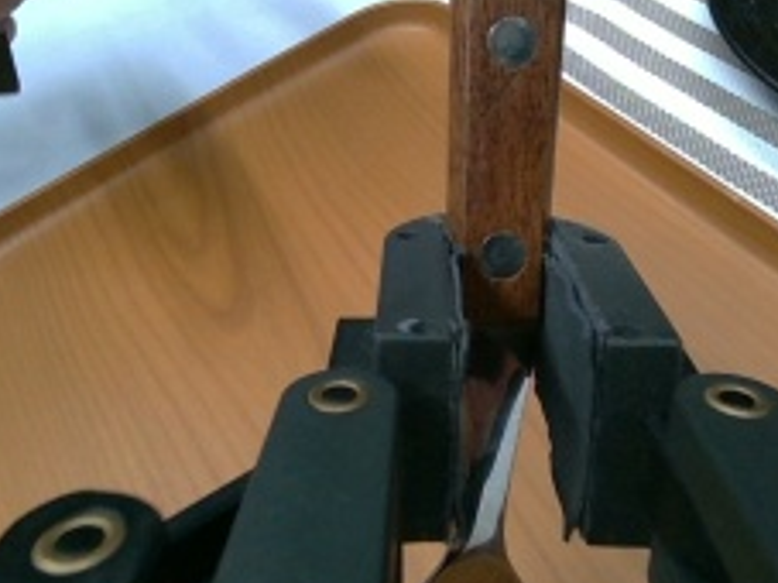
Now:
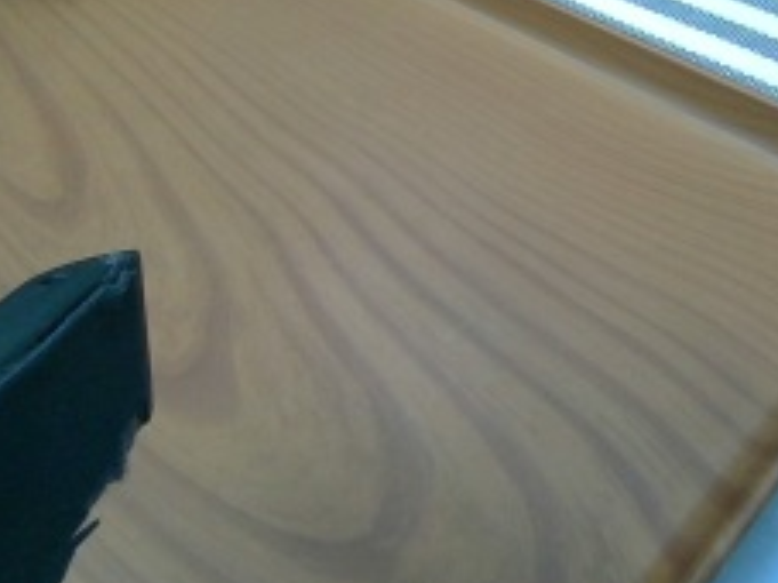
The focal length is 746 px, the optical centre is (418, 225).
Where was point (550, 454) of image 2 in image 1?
out of view
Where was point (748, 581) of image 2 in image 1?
out of view
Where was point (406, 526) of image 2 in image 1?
out of view
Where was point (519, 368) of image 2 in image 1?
out of view
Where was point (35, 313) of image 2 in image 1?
on the gripper
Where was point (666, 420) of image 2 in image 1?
out of view
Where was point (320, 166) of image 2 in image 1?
hidden
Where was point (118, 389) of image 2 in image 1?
on the gripper
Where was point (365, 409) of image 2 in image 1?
out of view
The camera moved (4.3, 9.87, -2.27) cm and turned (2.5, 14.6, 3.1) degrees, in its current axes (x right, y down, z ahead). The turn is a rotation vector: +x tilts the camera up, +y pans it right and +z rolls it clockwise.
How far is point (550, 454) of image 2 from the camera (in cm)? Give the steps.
Same point in image 1: out of view, so can't triangulate
Depth by eye ≈ 14.1 cm
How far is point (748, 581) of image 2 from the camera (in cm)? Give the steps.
Same point in image 1: out of view, so can't triangulate
Depth by eye ≈ 12.6 cm
